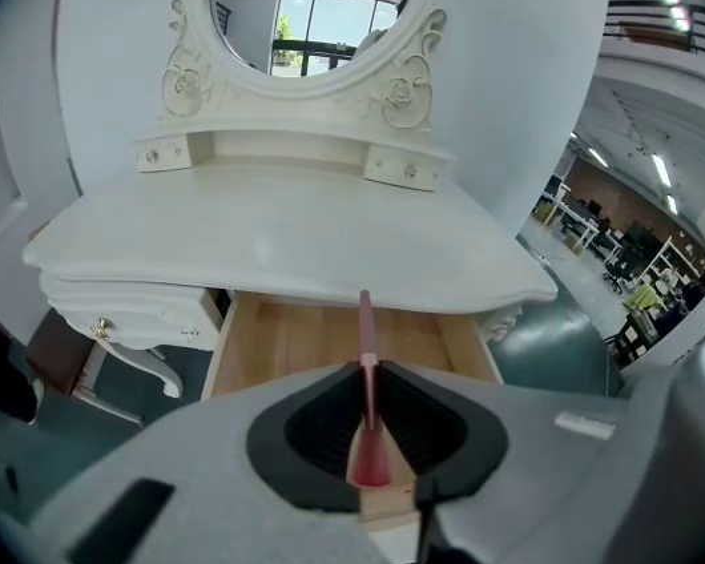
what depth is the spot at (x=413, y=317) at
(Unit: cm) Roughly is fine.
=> roughly 34 centimeters
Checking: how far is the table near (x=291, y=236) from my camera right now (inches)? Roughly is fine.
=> roughly 9 inches
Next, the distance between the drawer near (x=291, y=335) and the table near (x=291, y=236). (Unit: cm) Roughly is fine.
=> roughly 14 centimeters
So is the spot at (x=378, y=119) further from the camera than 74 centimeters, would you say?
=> no
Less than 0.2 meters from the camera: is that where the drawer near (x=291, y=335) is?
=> no
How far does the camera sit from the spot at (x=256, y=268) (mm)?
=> roughly 190 millimeters
